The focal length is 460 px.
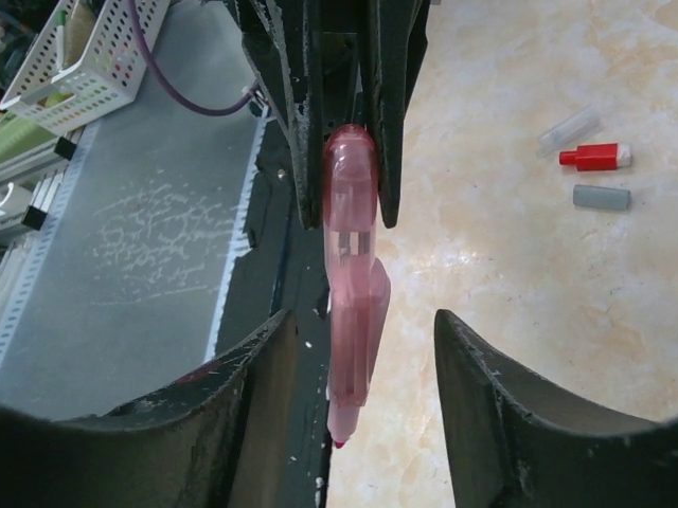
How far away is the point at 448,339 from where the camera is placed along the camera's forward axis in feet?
0.379

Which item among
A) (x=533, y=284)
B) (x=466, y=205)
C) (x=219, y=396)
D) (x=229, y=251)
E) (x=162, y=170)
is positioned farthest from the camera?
(x=162, y=170)

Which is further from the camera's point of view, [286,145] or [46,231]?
[46,231]

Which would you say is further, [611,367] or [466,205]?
[466,205]

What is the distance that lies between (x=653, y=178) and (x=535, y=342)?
0.120 metres

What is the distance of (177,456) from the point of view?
0.185 ft

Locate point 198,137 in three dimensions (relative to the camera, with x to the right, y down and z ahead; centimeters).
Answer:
(-16.2, -13.6, 54.9)

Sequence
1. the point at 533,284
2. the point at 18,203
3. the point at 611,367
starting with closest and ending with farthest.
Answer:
1. the point at 611,367
2. the point at 533,284
3. the point at 18,203

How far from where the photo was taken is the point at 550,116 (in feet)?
1.017

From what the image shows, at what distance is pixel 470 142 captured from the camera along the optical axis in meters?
0.339

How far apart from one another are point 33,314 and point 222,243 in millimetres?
315

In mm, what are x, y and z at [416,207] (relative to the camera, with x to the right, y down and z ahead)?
(59, -35, 341)

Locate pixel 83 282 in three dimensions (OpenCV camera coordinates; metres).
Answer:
(-0.294, 0.032, 0.552)

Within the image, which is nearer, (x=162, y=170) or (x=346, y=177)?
(x=346, y=177)

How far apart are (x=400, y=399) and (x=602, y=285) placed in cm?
13.8

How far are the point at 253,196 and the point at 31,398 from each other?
32.9cm

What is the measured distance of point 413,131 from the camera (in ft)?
1.230

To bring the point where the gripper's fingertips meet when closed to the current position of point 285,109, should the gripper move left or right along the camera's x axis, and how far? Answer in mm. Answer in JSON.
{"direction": "left", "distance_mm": 24}

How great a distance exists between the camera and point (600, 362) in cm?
23.2

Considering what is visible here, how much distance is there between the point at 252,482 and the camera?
89 mm

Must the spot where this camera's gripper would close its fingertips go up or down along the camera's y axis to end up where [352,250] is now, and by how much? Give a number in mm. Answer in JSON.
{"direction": "up", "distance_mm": 22}

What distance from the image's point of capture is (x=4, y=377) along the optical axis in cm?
56.1

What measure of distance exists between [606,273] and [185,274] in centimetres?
36.1

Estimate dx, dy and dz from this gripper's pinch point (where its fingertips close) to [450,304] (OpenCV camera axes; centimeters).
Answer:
(6.4, 1.1, 14.5)

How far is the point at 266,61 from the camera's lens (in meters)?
0.141

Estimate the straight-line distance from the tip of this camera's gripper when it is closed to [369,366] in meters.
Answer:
0.027

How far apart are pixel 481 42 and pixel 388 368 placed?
27.8 centimetres
